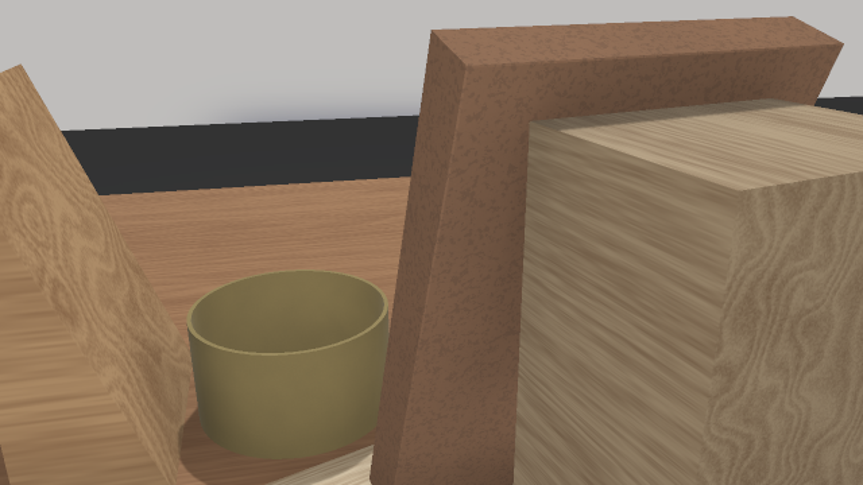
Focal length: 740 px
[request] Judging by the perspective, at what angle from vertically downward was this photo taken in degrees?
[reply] 70
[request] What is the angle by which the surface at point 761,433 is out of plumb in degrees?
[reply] 0
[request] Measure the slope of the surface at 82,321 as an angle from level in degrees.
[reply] 70
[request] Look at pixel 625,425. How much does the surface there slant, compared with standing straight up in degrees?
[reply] 0
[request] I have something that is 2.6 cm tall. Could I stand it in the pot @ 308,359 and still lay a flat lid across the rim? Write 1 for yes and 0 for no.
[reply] 1
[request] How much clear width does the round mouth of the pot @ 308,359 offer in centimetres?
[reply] 10.0
